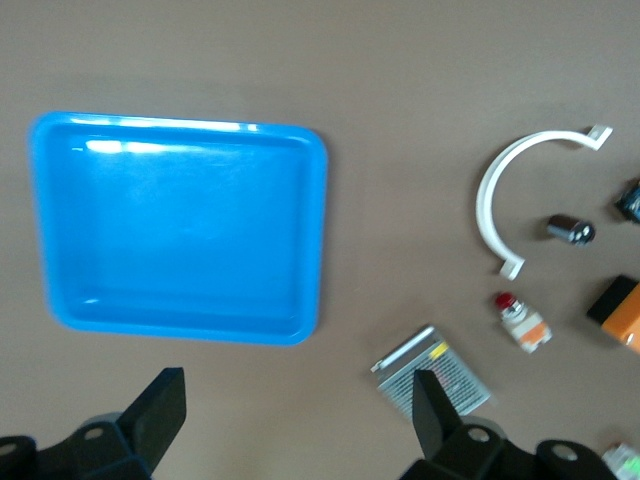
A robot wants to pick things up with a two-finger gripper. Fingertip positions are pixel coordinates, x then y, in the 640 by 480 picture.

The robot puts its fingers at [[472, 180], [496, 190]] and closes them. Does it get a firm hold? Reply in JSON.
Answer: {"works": true}

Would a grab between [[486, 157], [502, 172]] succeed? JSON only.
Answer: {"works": true}

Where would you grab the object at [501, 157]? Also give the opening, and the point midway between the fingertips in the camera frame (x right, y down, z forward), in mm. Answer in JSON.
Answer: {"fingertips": [[478, 161], [500, 182]], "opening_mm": 37, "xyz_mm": [197, -86, 456]}

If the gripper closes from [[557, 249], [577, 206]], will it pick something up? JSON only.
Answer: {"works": true}

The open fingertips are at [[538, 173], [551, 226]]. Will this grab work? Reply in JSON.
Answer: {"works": false, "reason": "finger_hits_object"}

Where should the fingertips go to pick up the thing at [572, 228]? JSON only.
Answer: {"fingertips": [[556, 247], [575, 208]]}

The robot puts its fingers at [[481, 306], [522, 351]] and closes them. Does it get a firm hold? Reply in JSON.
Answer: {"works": false, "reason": "slips"}

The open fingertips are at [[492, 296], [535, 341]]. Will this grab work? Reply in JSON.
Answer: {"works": true}

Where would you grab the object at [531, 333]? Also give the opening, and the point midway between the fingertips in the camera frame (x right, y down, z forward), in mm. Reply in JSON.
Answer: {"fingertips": [[497, 331], [536, 303]], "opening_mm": 60, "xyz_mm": [251, 95, 500]}

